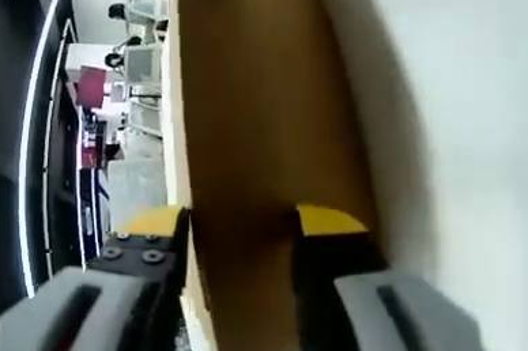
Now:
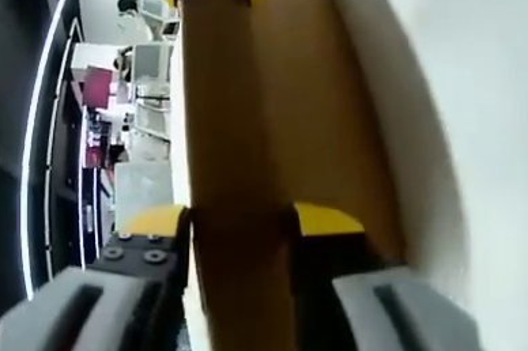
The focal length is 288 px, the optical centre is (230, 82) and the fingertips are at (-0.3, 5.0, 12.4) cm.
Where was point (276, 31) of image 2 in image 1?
[267, 13]
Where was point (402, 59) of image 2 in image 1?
[380, 42]
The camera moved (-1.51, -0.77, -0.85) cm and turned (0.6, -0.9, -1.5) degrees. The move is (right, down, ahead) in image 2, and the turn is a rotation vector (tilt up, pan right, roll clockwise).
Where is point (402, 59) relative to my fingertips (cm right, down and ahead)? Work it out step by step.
Same point in image 1: (380, 42)
Lens distortion: too large to triangulate
Depth by eye ~ 16.5 cm
Right of the camera ~ 11.3 cm
Down from the camera ~ -1.5 cm
Offset = (right, down, depth) - fingertips = (11.3, -1.5, 16.5) - (-0.3, 5.0, 12.4) = (11.6, -6.5, 4.1) cm
Would closing now pinch that exact spot? no
